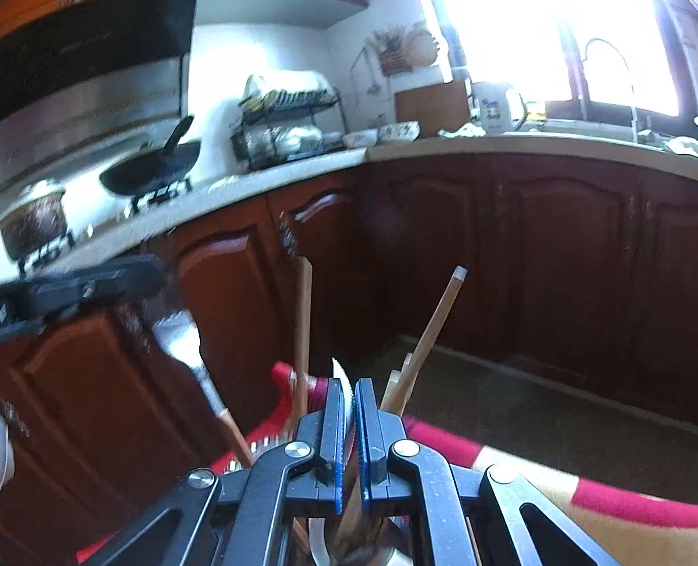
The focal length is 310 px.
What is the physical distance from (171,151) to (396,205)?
0.672 metres

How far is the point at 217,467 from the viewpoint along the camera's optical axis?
0.308 meters

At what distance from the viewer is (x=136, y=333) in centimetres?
53.3

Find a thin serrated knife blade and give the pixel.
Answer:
(347, 392)

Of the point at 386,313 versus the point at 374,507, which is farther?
the point at 386,313

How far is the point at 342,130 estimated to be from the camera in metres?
1.299

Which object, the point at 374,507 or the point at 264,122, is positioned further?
the point at 264,122

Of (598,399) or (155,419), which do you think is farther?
(598,399)

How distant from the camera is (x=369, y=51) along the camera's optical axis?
1.241 meters

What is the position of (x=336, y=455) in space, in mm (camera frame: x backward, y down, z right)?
(-76, 47, -3)

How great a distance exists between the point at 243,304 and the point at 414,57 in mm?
1256

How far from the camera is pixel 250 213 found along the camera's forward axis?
0.701 metres

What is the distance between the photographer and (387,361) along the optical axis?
112.4 cm

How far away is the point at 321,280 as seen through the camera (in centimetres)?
90.1

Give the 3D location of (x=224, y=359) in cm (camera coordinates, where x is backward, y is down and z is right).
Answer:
(-70.3, 18.6, -30.8)

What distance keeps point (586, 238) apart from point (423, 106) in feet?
3.160

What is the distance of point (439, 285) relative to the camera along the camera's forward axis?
97.6 centimetres

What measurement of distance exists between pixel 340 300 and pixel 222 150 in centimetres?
78.5
